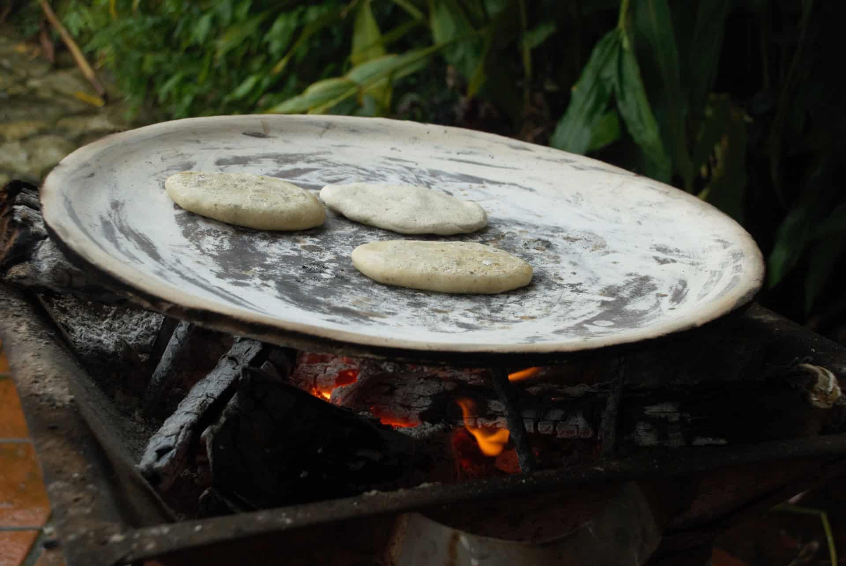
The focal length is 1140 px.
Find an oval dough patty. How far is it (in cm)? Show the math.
Position in the image: (443, 267)
Endpoints: (353, 258), (530, 273)
Apparent size = √((530 - 353)² + (273 - 258)²) = 178 px
Physical size ≈ 13.2 cm
Depth = focal length × physical size / apparent size = 1140 × 13.2 / 178 = 84.5 cm
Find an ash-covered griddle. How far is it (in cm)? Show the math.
Position in the image: (315, 278)
Endpoints: (46, 207), (761, 273)
Apparent size = √((761 - 46)² + (273 - 207)²) = 718 px
Physical size ≈ 54.9 cm
Depth = focal length × physical size / apparent size = 1140 × 54.9 / 718 = 87.2 cm
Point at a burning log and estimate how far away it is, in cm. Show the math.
Position in the image: (298, 448)
Endpoints: (202, 438), (412, 459)
Apparent size = √((412 - 202)² + (459 - 438)²) = 211 px
Physical size ≈ 14.5 cm
Depth = focal length × physical size / apparent size = 1140 × 14.5 / 211 = 78.3 cm
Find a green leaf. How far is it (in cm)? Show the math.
Position in the image: (357, 82)
Endpoints: (265, 111), (443, 46)
Apparent size = √((443 - 265)² + (111 - 46)²) = 189 px
Physical size ≈ 25.2 cm
Depth = focal length × physical size / apparent size = 1140 × 25.2 / 189 = 152.0 cm
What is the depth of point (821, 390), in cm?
81.8
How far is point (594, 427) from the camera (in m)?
0.876
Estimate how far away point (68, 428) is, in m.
0.709
